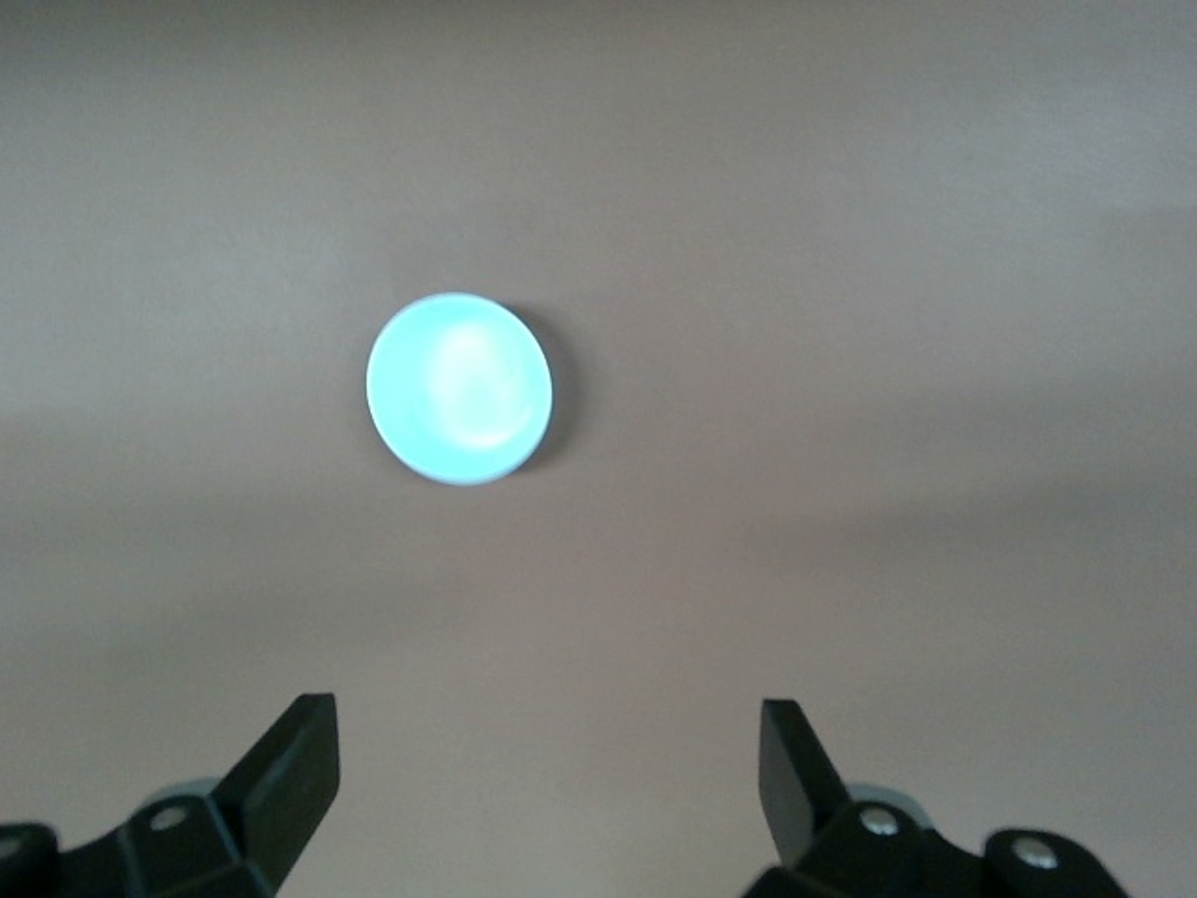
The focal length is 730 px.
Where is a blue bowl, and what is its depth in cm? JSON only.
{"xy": [459, 388], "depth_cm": 49.9}
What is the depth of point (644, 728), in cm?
55.0
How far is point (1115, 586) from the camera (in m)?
0.506
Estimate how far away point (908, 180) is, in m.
0.461
